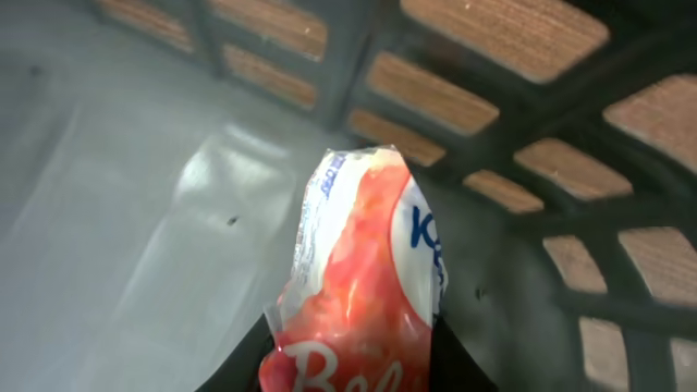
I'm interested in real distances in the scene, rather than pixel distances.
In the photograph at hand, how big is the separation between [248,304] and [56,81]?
0.090 metres

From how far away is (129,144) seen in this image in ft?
0.355

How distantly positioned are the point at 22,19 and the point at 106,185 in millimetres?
54

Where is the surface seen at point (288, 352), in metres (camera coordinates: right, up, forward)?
(-0.011, -0.028, 0.063)

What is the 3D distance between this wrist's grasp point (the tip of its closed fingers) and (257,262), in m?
0.033

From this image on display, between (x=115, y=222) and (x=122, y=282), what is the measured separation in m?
0.018

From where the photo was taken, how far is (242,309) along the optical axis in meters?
0.107

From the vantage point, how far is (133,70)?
0.356 ft

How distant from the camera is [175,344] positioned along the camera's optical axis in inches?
4.11

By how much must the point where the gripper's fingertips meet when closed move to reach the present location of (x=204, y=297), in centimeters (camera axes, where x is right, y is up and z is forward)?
(-4.3, 0.3, 1.1)

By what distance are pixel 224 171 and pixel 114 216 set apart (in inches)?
1.39

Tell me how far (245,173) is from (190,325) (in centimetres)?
4.8

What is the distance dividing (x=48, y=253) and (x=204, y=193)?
0.157ft

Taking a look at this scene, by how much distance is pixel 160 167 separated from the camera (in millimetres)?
109

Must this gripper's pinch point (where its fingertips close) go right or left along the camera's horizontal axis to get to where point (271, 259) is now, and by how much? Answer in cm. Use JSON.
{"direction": "left", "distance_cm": 2.3}

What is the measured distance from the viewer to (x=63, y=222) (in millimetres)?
105

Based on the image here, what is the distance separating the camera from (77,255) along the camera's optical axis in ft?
0.342

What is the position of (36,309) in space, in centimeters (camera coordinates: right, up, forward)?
(-9.1, -3.3, 10.2)

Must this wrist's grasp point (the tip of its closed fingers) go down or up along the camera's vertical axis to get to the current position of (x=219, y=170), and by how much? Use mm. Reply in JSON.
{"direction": "up", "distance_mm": 42}

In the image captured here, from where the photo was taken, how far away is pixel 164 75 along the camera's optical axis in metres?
0.109

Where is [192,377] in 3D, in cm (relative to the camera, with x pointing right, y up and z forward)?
(-4.6, -5.3, 10.4)

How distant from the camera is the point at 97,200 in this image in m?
0.106
